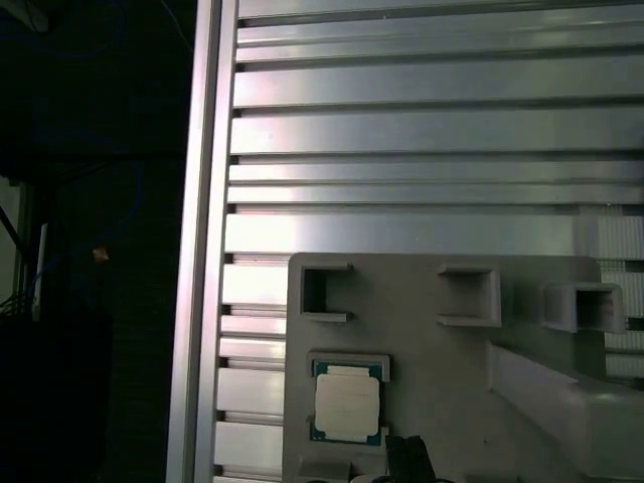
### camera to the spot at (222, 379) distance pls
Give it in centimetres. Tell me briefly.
Somewhere near 29.9 cm.

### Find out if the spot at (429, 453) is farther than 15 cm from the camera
Yes

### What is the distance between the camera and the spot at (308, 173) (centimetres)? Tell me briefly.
The spot at (308, 173) sits about 30.8 cm away.

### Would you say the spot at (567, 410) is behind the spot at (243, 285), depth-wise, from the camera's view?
No

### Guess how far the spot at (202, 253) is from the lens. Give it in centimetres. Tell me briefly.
Roughly 31.3 cm.

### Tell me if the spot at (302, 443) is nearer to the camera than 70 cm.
Yes

